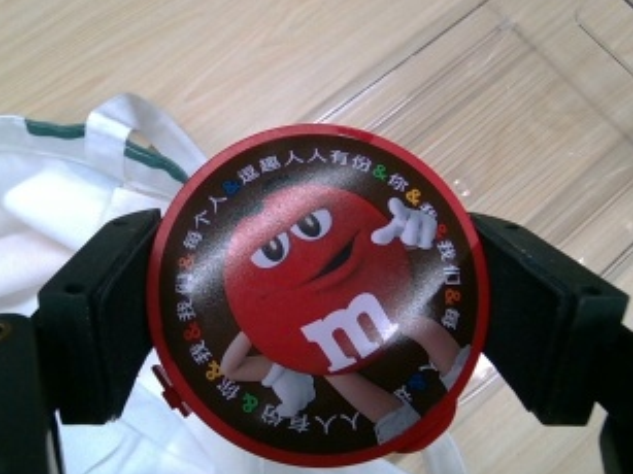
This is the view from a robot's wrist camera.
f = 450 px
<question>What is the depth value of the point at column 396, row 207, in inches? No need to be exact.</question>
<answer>3 in</answer>
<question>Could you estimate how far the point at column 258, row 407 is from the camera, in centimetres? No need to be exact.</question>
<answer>8 cm</answer>
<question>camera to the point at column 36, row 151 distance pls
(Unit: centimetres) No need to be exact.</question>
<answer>25 cm</answer>
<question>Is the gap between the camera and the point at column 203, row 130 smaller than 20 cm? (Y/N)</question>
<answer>N</answer>
